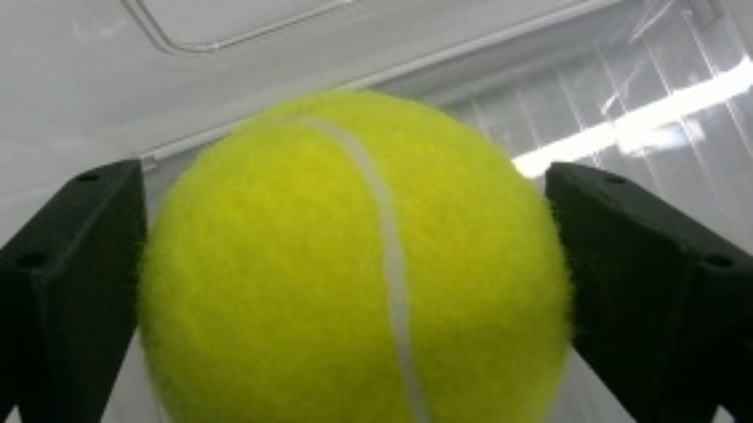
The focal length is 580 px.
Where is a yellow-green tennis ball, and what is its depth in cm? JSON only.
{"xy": [355, 278], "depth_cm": 7.9}
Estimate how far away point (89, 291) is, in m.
0.083
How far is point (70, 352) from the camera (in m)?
0.077
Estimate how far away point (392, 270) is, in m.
0.079
